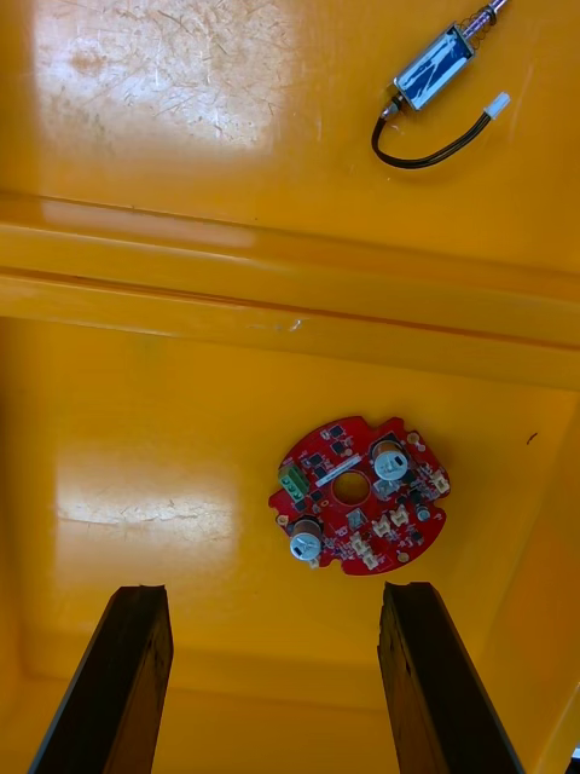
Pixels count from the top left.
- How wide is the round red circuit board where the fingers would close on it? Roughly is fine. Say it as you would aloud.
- Seventy-seven millimetres
